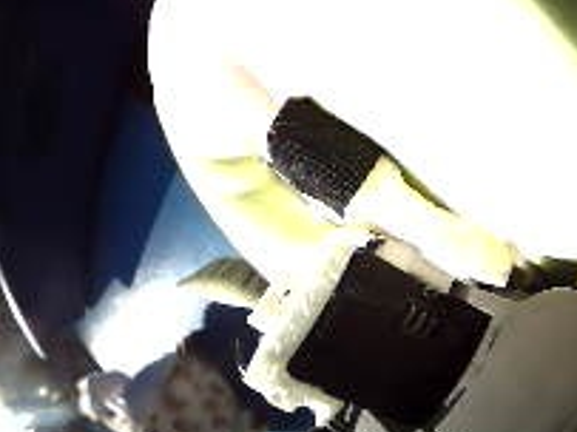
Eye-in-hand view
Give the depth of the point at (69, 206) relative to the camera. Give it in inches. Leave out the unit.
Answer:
4.3
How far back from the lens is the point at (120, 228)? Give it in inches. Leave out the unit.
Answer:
5.6
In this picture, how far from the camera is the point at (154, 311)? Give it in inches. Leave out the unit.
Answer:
6.1
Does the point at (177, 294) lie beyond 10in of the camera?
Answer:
no
